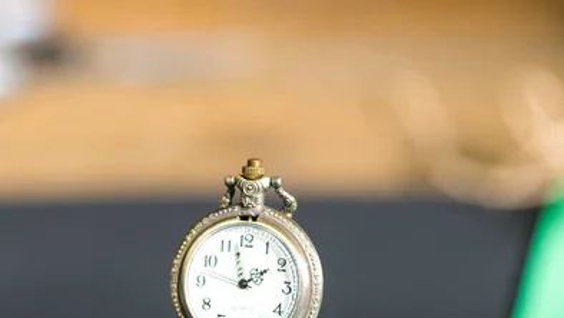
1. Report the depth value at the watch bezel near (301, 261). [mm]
~490 millimeters.
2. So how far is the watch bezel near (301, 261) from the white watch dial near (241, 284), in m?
~0.02 meters.
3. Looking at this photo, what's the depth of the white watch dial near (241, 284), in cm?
~49 centimeters.
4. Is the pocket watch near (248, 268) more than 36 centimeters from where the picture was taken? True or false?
True.
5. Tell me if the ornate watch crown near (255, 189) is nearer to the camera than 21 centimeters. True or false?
False.
